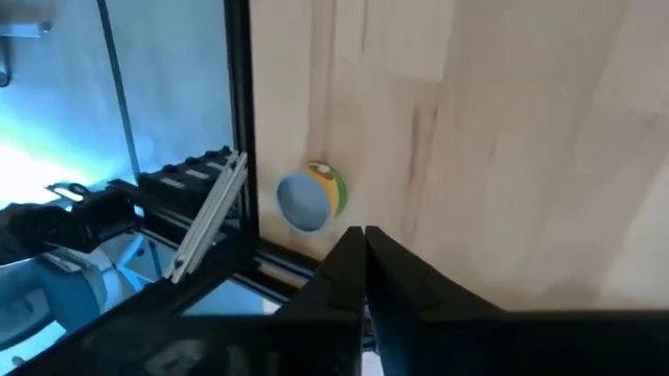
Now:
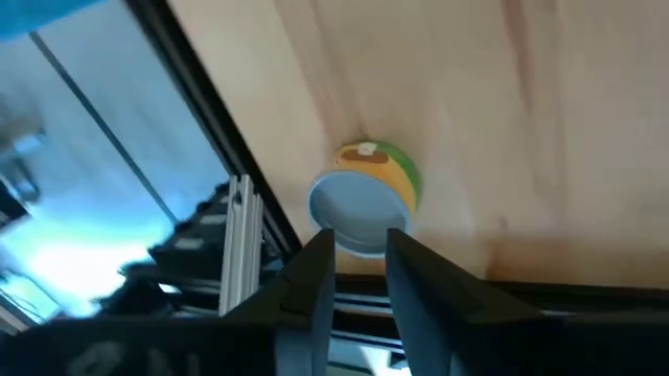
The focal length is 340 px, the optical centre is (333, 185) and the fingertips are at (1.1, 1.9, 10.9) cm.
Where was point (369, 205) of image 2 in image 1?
[311, 200]
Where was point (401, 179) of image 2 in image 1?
[334, 193]
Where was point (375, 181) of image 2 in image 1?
[321, 188]
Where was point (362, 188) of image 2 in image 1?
[311, 189]
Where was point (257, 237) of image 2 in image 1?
[232, 198]
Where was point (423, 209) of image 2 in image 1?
[341, 217]
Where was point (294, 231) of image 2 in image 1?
[257, 202]
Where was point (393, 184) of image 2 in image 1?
[329, 194]
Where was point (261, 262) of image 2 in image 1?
[226, 216]
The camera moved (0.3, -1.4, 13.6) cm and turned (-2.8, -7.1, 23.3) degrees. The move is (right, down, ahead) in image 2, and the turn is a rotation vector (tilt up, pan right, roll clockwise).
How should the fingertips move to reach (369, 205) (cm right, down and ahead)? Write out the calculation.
Match in image 1: (311, 200)
Lens distortion: small
Without the rotation = (311, 200) rotated by (2.8, 7.1, -23.3) degrees = (356, 183)
Shift in y = 183 − 205 = -22 px
Pixels from centre = 183 − 185 = -2 px
Depth = (focal length × move down − pixels from centre × move ahead) / shift = (340 × (-1.4) − (-2) × 13.6) / (-22) = (-476 − (-27.2)) / (-22) = -448.8 / (-22) = 20.4 cm
Right of the camera = (x − centre x) × depth / focal length = (369 − 333) × 20.4 / 340 = 2.2 cm
Down from the camera = (y − centre y) × depth / focal length = (205 − 185) × 20.4 / 340 = 1.2 cm
Offset = (right, down, depth) − fingertips = (2.2, 1.2, 20.4) − (1.1, 1.9, 10.9) = (1.1, -0.7, 9.5) cm
If I closed now, would that point be between the fingertips? no
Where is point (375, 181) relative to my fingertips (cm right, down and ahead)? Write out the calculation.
Match in image 1: (321, 188)
Lens distortion: small
Without the rotation = (321, 188) rotated by (2.8, 7.1, -23.3) degrees = (361, 168)
Shift in x = 361 − 375 = -14 px
Pixels from centre = 361 − 333 = 28 px
Depth = (focal length × move right − pixels from centre × move ahead) / shift = (340 × 0.3 − 28 × 13.6) / (-14) = (102 − 380.8) / (-14) = -278.8 / (-14) = 19.9 cm
Right of the camera = (x − centre x) × depth / focal length = (375 − 333) × 19.9 / 340 = 2.5 cm
Down from the camera = (y − centre y) × depth / focal length = (181 − 185) × 19.9 / 340 = -0.2 cm
Offset = (right, down, depth) − fingertips = (2.5, -0.2, 19.9) − (1.1, 1.9, 10.9) = (1.4, -2.1, 9.0) cm
If I closed now, would that point be between the fingertips? no
